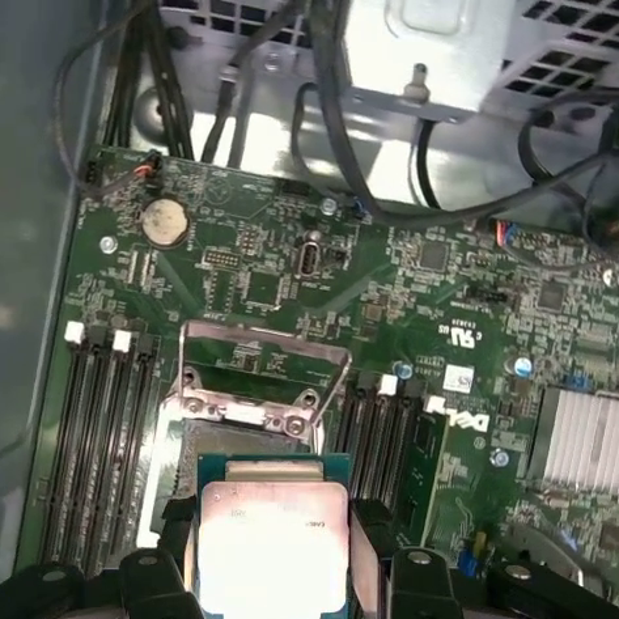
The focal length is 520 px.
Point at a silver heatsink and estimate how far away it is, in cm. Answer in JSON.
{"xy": [600, 439], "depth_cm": 23.1}
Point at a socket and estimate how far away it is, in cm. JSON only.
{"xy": [221, 439], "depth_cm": 23.5}
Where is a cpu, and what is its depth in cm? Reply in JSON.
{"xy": [272, 537], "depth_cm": 14.1}
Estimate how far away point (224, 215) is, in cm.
23.8
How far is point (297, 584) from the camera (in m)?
0.143
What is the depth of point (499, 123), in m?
0.254
